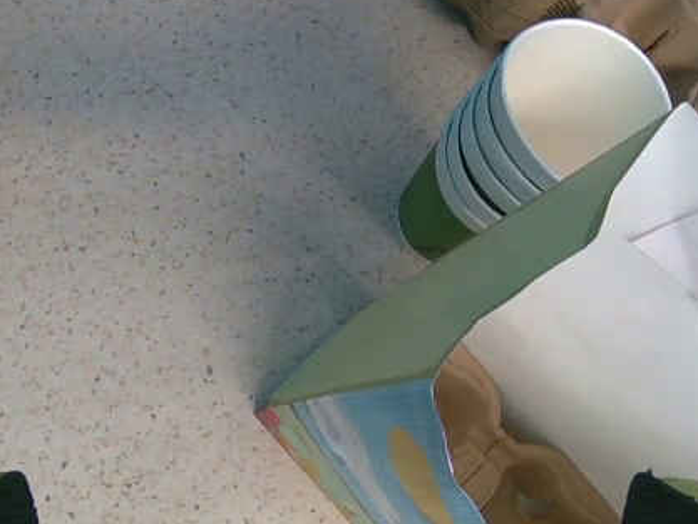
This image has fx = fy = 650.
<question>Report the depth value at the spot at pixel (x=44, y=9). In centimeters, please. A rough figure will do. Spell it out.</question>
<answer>forty-two centimetres</answer>
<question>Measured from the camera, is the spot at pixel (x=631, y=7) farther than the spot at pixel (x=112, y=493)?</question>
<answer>yep</answer>
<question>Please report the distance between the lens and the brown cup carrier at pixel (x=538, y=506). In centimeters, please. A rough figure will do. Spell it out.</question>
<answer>thirty-nine centimetres</answer>
